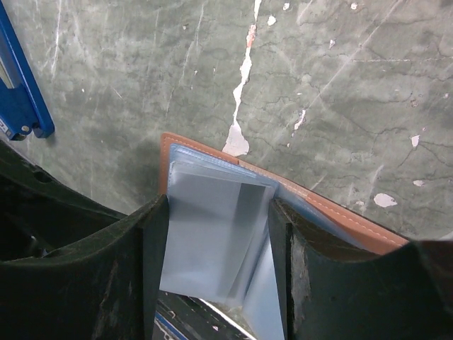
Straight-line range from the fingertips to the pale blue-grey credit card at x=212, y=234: 25 millimeters.
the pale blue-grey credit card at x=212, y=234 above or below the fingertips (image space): Below.
